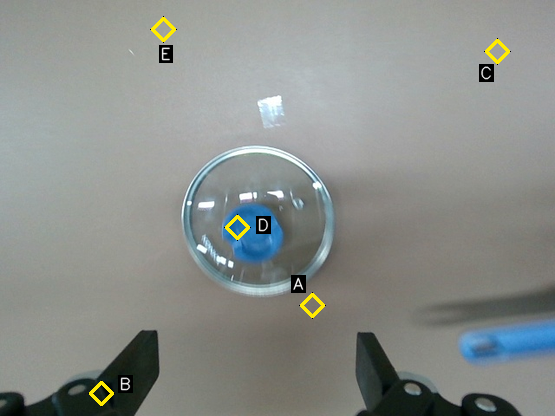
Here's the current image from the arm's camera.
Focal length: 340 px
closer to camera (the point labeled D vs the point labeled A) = point labeled D
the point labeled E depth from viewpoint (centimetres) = 34
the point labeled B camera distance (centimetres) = 10
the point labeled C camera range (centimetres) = 33
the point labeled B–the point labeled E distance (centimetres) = 35
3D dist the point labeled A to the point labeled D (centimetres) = 14
